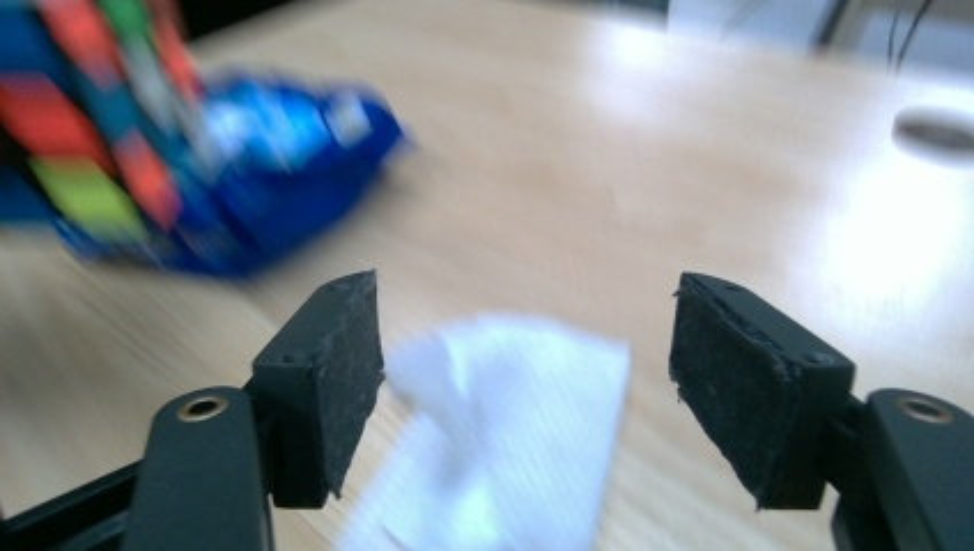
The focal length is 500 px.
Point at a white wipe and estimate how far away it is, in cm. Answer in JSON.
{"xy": [488, 483], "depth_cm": 17.7}
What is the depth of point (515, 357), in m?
0.212
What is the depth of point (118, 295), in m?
0.252
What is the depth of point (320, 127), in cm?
27.5
